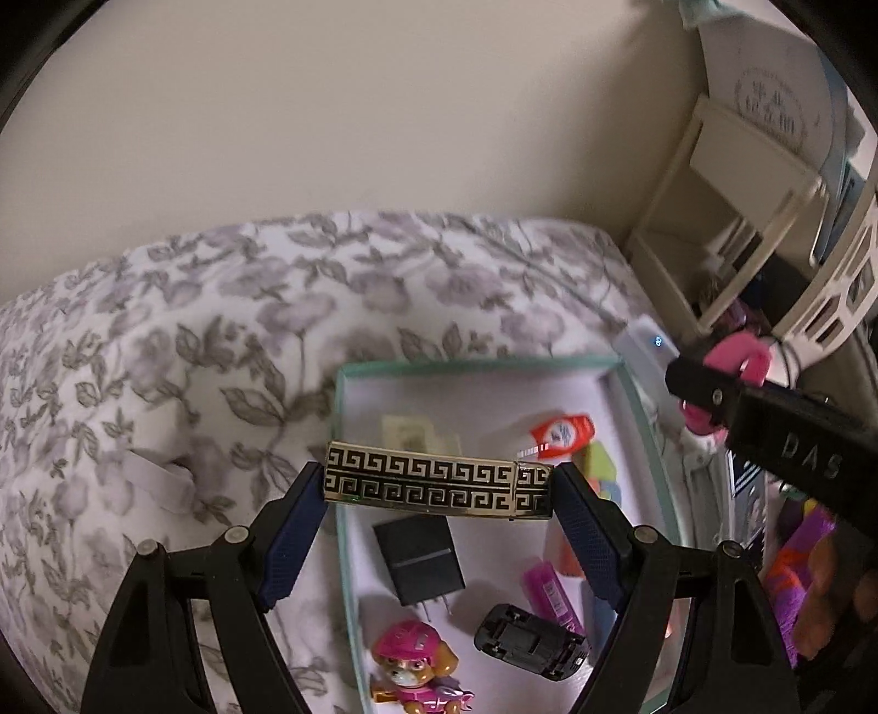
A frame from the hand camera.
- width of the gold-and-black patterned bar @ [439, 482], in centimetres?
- That'd be about 2.0 centimetres.
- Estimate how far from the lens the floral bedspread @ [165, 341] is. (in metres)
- It's about 0.238 metres away.
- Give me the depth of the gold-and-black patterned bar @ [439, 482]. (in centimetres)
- It's roughly 10.9 centimetres from the lens.
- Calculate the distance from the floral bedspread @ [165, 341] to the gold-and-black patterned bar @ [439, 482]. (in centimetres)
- 29.3 centimetres or so.
